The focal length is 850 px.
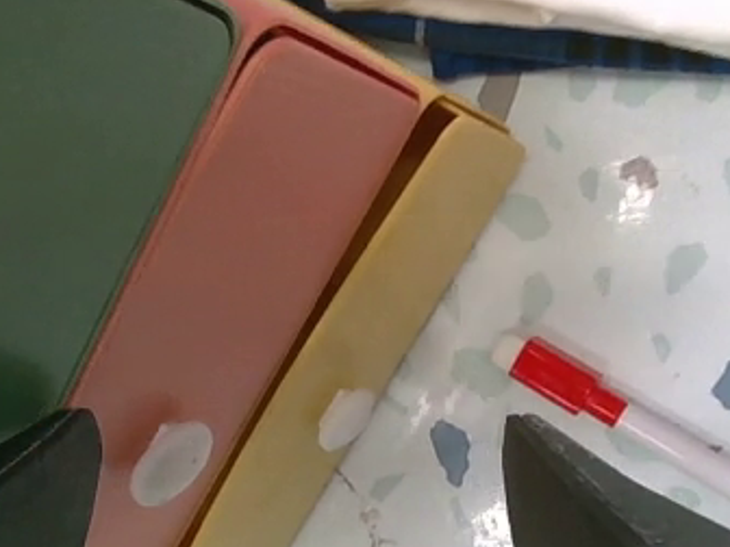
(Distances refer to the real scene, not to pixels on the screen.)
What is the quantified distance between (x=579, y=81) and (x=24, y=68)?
0.627 feet

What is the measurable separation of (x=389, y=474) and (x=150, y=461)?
0.119 meters

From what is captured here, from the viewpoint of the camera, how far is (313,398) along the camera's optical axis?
23.0 centimetres

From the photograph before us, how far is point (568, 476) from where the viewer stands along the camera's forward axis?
0.110 m

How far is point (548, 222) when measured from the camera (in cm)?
26.0

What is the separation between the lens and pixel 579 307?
256 millimetres

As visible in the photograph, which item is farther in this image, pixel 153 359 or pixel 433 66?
pixel 433 66

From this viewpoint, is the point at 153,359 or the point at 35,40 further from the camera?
the point at 153,359

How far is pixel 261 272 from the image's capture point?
0.174 metres

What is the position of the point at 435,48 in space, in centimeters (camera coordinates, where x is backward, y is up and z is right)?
(-26.0, 6.8, 2.1)

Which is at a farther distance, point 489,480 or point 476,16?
point 489,480

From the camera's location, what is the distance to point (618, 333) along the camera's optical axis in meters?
0.251

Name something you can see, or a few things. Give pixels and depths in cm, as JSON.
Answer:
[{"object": "red-capped marker", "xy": [681, 448], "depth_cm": 23.9}]

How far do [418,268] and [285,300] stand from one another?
0.187 feet

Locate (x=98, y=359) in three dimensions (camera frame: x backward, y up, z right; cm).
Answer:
(-14.4, -1.5, -4.6)

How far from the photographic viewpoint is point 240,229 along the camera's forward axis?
157mm

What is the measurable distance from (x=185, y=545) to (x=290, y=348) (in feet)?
0.212

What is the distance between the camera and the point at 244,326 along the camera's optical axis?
0.595 ft
